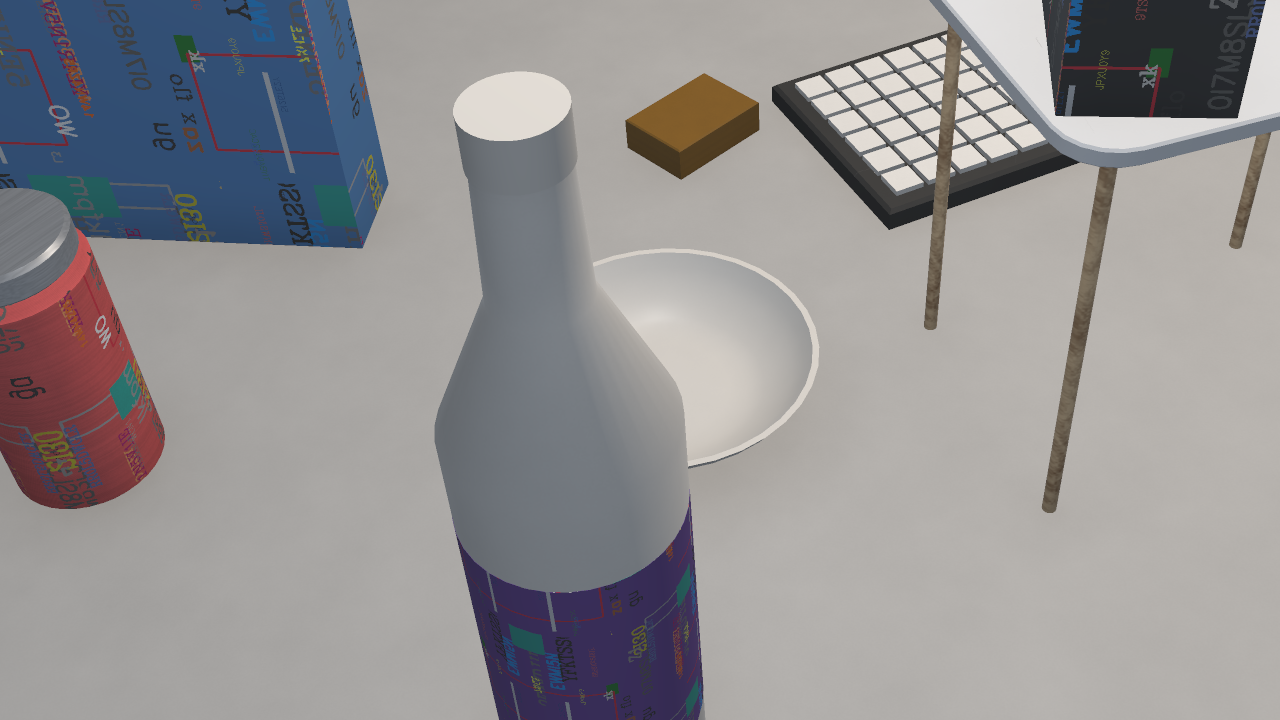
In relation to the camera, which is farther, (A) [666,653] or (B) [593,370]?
(A) [666,653]

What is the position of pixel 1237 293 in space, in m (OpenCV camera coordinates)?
(0.290, -0.032, 0.767)

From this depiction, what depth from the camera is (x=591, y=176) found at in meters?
0.867

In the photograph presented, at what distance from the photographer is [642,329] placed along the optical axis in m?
0.769

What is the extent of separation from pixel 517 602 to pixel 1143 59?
271mm

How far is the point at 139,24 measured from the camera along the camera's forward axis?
0.753 metres

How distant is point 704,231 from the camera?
0.827 m

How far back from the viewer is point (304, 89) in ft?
2.513

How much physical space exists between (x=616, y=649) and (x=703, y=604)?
0.520 ft

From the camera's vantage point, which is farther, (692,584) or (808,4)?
(808,4)

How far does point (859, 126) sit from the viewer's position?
2.805 ft

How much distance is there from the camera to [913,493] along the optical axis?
0.691m

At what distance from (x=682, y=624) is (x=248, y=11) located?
385 millimetres

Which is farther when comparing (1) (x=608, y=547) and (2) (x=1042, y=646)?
(2) (x=1042, y=646)

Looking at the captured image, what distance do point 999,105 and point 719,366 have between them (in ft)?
0.786

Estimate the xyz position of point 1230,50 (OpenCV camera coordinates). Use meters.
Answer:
(0.193, -0.101, 0.518)

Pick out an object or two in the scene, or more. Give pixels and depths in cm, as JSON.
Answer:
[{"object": "bottle", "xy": [563, 444], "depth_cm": 44.4}]

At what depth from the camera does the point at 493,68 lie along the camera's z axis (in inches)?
37.36
